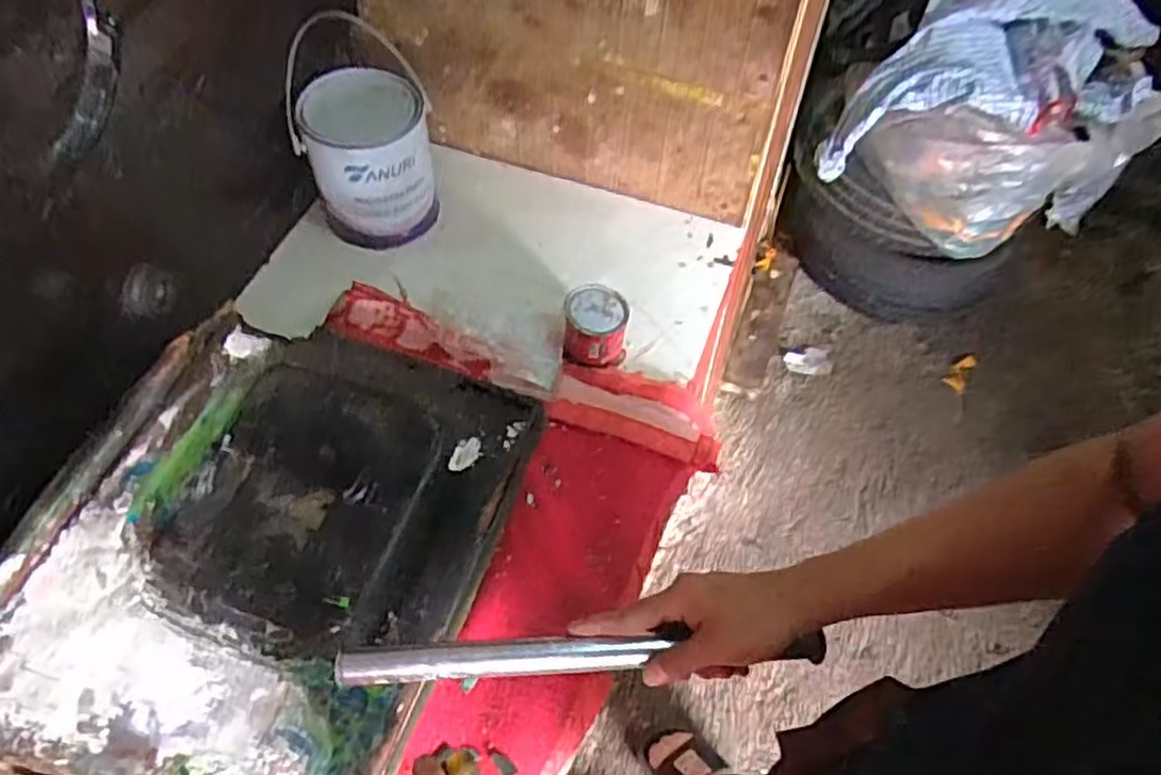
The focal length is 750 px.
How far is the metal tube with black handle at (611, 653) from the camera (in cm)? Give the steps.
Edge pixels: (334, 665), (827, 640)
Real span ≈ 33.6 cm
Span in the image = √((827 − 334)² + (665 − 640)²) = 494 px
Distance from the camera = focal length × real span / span in the image = 750 × 33.6 / 494 = 51.0 cm
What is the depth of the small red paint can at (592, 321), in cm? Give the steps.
Edge pixels: (596, 284), (596, 368)
Real span ≈ 9.7 cm
Span in the image = 368 − 284 = 84 px
Distance from the camera = focal length × real span / span in the image = 750 × 9.7 / 84 = 86.6 cm
